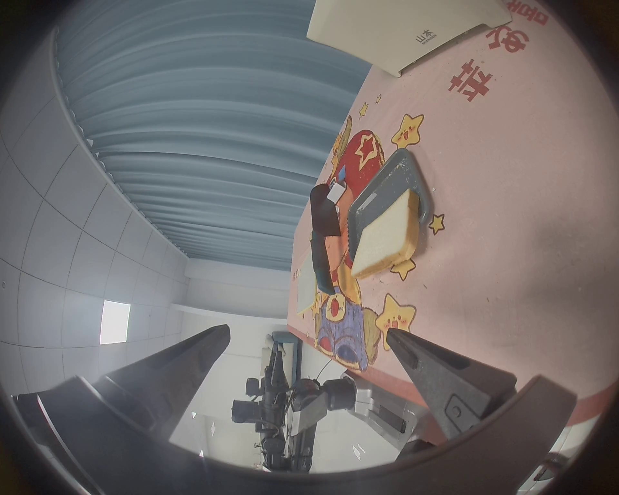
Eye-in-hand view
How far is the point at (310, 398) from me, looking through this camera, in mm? 295 millimetres.
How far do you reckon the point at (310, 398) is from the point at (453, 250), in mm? 401 millimetres.
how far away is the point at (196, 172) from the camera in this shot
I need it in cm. 117.0 centimetres.
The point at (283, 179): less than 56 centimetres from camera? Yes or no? No.
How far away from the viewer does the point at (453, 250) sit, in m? 0.114 metres.
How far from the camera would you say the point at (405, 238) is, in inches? 5.2 inches.
